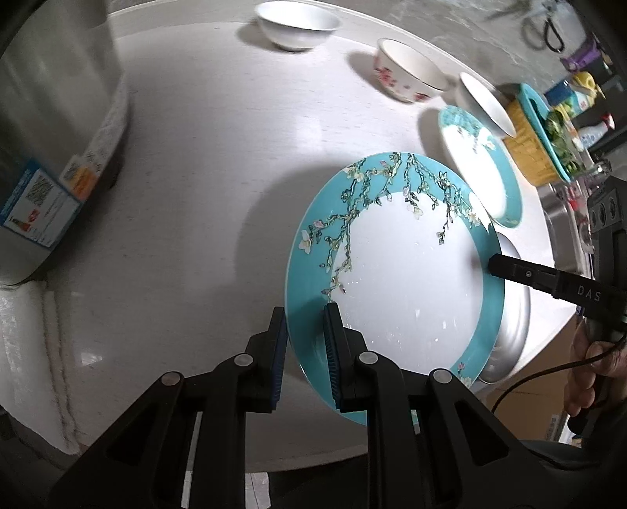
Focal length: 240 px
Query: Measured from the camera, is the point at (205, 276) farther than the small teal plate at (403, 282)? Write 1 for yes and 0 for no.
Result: 1
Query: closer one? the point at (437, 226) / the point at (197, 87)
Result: The point at (437, 226)
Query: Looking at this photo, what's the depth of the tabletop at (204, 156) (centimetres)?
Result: 21.6 cm
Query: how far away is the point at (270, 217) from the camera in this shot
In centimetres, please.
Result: 22.0 cm
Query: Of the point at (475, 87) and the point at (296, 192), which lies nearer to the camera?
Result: The point at (296, 192)
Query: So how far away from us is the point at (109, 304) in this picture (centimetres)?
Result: 16.2 cm
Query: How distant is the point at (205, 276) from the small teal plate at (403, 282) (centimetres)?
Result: 15.8 cm
